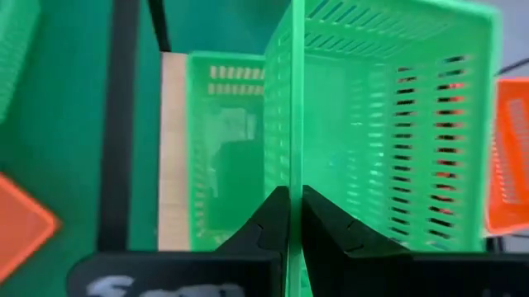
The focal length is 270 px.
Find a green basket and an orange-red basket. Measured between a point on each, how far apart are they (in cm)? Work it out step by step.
Green basket: at (15, 27), depth ≈ 22.4 cm
Orange-red basket: at (507, 218), depth ≈ 27.5 cm
Offset across the image ≈ 49.3 cm
Depth offset = 27.5 - 22.4 = 5.1 cm
Total distance = √(offset across the image² + depth offset²) = √(49.3² + 5.1²) = 49.6 cm
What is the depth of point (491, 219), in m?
0.28
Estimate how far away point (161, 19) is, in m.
0.22
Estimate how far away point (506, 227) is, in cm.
25.6
